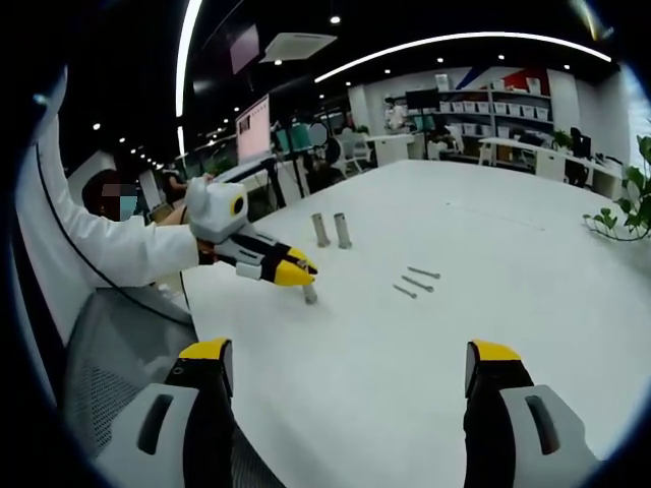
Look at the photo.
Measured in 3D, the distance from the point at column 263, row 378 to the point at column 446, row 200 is 55.6 cm.
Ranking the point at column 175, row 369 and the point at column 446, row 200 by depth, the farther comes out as the point at column 446, row 200.
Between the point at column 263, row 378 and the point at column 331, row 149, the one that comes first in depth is the point at column 263, row 378.
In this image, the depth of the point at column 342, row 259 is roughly 37.2 cm.
